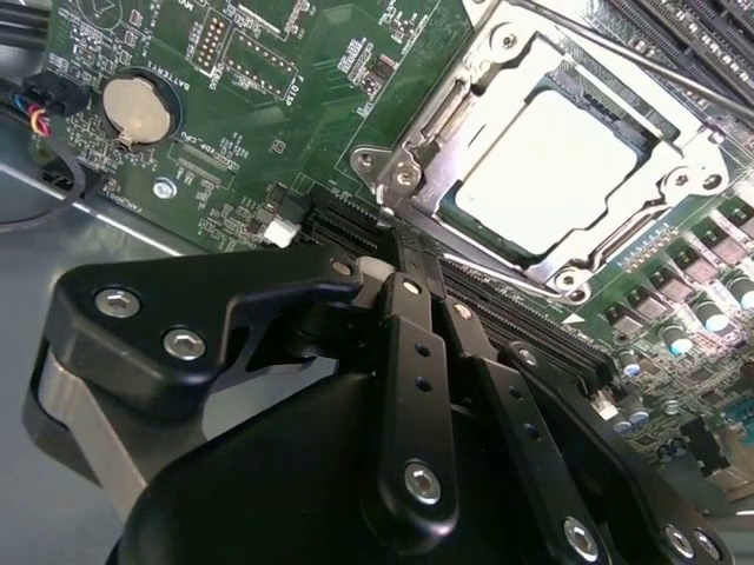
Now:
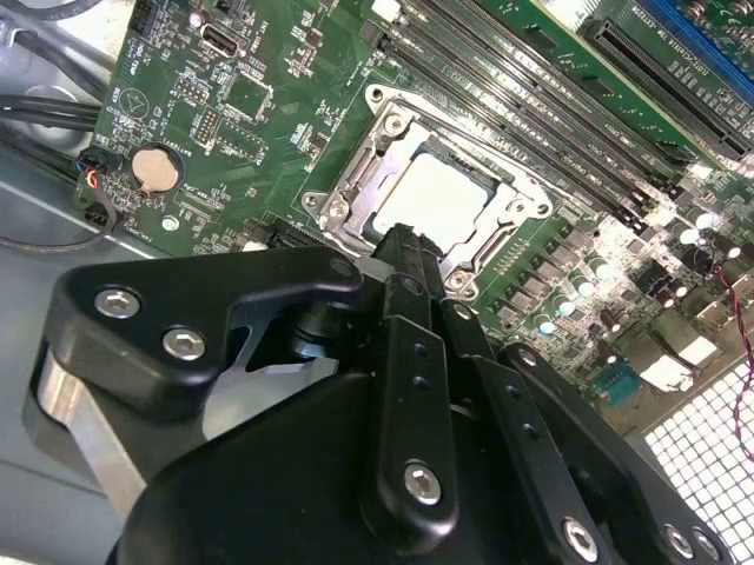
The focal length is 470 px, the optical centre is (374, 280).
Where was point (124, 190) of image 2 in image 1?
[98, 139]
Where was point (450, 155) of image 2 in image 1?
[585, 96]
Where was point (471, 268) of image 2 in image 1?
[588, 264]
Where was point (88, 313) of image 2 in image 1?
on the gripper
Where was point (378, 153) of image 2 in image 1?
[475, 90]
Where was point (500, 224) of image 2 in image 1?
[644, 203]
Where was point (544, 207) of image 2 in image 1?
[715, 179]
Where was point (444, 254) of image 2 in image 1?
[553, 245]
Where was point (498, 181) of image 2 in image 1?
[657, 138]
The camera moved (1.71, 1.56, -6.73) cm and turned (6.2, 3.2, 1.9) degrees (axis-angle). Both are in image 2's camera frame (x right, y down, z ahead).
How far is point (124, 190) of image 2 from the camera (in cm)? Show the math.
Same point in image 1: (98, 139)
Lens distortion: small
Without the rotation = (98, 139) rotated by (-6.2, -3.2, -1.9) degrees = (65, 199)
Disparity in x = 65 − 124 = -59 px
Pixels from centre = 65 − 374 = -309 px
Depth = (focal length × move right − pixels from centre × move ahead) / disparity = (470 × 1.71 − (-309) × (-6.73)) / (-59) = (803.7 − 2079.57) / (-59) = -1275.87 / (-59) = 21.6 cm
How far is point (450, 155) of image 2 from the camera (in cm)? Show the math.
Same point in image 1: (585, 96)
Lens distortion: small
Without the rotation = (585, 96) rotated by (-6.2, -3.2, -1.9) degrees = (542, 150)
Disparity in x = 542 − 450 = 92 px
Pixels from centre = 542 − 374 = 168 px
Depth = (focal length × move right − pixels from centre × move ahead) / disparity = (470 × 1.71 − 168 × (-6.73)) / 92 = (803.7 − (-1130.64)) / 92 = 1934.34 / 92 = 21.0 cm
